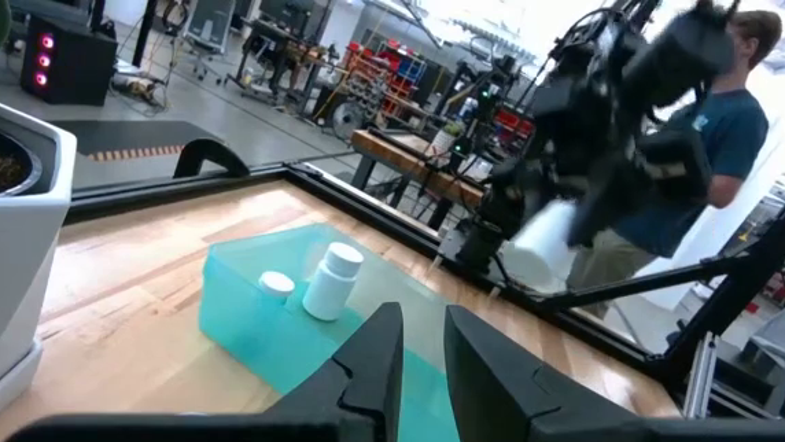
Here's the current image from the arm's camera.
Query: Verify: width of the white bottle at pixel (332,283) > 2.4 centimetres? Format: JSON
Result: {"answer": true}
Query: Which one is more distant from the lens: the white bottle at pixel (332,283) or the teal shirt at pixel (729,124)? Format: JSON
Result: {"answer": "teal shirt"}
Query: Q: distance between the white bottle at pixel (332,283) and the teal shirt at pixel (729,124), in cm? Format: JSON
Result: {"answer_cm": 155.1}
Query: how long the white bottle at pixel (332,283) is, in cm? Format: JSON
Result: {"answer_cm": 7.8}
